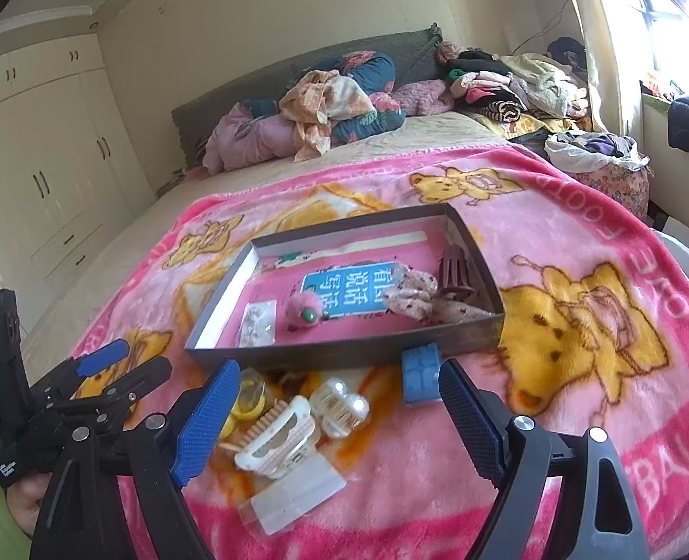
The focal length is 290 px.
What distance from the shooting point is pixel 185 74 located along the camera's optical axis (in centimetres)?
179.6

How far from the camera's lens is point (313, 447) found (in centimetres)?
19.2

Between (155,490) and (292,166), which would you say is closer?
(155,490)

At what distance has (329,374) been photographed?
0.817ft

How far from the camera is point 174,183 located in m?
2.220

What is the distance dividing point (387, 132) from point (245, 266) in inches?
40.66

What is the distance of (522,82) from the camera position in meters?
1.111

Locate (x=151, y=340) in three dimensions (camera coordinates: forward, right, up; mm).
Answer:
(342, -274, -85)

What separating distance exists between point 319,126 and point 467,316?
1.163 m

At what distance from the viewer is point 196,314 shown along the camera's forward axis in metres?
0.379

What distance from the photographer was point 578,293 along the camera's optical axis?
0.238 meters

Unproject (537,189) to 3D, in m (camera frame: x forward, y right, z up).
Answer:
(0.414, 0.341, 0.161)

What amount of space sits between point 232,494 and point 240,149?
4.931 ft

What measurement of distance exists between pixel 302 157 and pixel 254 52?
1.561 metres

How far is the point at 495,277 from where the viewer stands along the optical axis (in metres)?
0.288

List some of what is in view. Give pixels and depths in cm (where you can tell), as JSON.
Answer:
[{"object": "blue clip", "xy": [420, 373], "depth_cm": 20.1}, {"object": "clear packet", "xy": [294, 497]}]

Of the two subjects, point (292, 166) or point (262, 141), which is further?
point (262, 141)

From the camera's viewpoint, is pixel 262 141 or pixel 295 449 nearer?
pixel 295 449
